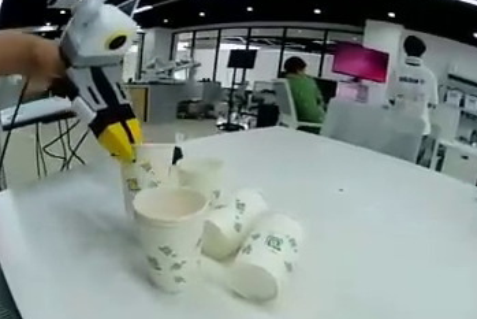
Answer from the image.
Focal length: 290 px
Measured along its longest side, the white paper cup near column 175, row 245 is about 10.5 centimeters.
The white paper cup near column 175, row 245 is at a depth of 25.8 centimeters.
